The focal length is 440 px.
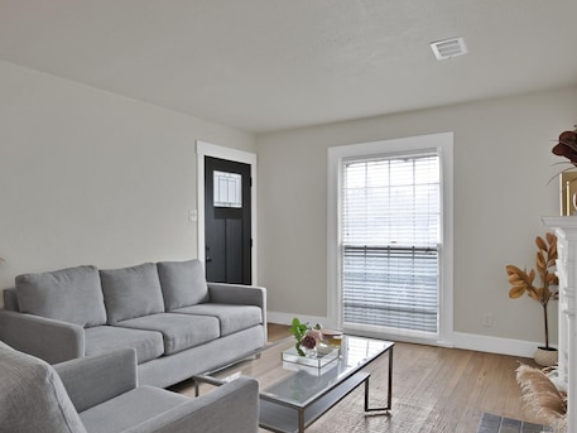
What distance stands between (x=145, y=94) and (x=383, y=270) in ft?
10.2

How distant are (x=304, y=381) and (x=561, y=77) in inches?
132

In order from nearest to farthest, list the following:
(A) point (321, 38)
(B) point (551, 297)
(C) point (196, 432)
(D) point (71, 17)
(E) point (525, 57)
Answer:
(C) point (196, 432) → (D) point (71, 17) → (A) point (321, 38) → (E) point (525, 57) → (B) point (551, 297)

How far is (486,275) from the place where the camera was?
4.50 m

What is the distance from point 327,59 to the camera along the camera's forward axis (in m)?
3.27

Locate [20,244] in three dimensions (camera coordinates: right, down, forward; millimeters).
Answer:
(-2025, 209, 3109)

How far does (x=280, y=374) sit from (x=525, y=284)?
8.91 ft

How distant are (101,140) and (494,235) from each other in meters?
3.80

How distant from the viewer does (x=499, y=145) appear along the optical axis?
444 centimetres

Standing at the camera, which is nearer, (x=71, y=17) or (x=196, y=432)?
(x=196, y=432)

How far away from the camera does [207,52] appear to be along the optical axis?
306 centimetres

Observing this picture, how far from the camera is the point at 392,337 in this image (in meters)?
4.93

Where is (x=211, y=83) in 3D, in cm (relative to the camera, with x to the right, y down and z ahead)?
(-66, -113, 372)

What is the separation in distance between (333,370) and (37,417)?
177cm

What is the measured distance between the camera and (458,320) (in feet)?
15.1

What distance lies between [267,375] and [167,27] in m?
2.16

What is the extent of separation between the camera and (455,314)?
4.62m

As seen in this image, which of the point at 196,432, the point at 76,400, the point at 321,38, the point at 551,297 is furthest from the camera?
the point at 551,297

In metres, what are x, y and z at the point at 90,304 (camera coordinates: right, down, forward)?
(-1.50, 0.67, 3.15)

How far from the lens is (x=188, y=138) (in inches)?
185

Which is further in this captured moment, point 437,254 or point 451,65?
point 437,254

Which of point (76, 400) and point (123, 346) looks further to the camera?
point (123, 346)

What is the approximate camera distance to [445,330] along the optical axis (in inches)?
183
